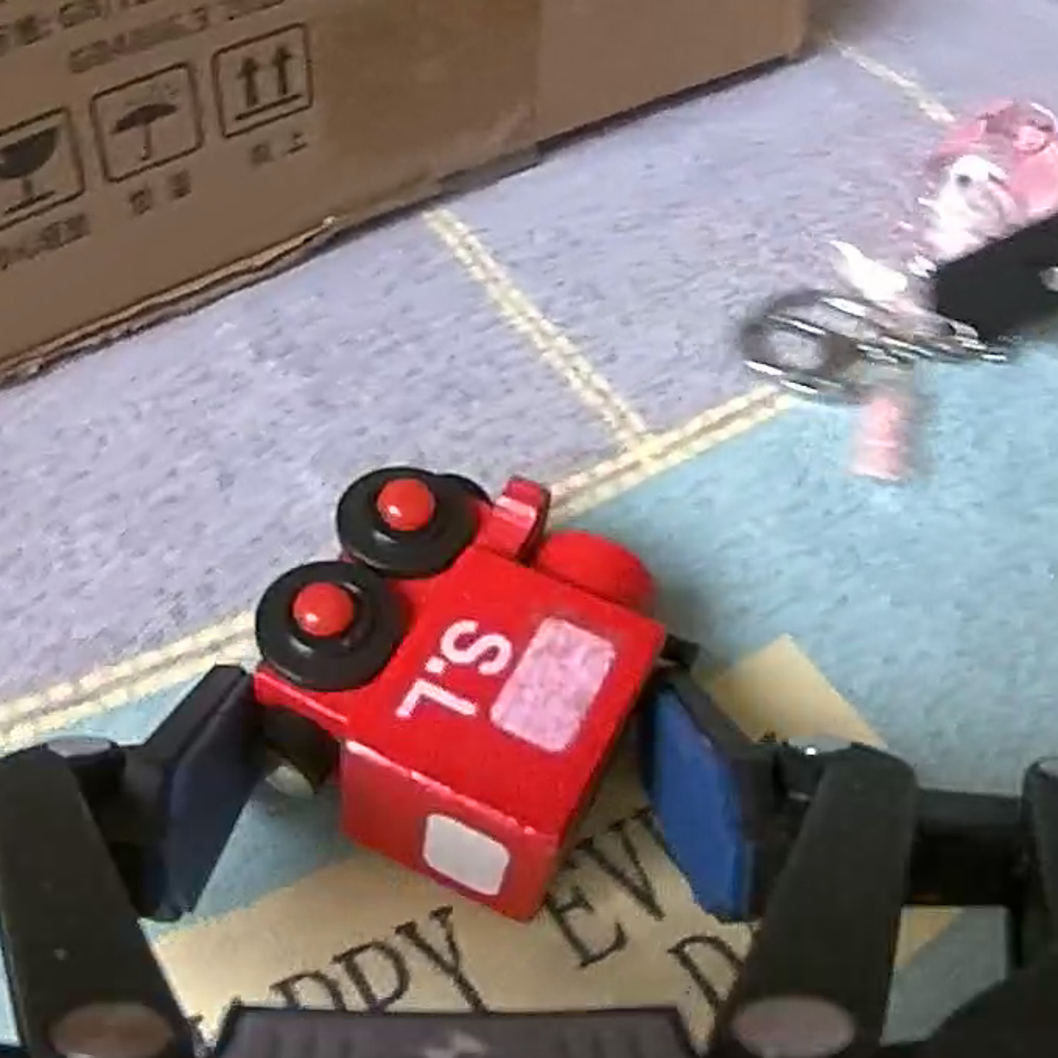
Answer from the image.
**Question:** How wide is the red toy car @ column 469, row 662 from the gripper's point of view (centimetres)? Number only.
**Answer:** 4.4

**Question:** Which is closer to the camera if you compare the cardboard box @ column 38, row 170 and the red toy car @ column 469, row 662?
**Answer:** red toy car

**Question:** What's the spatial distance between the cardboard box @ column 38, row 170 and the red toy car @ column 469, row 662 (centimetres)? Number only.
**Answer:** 11.2

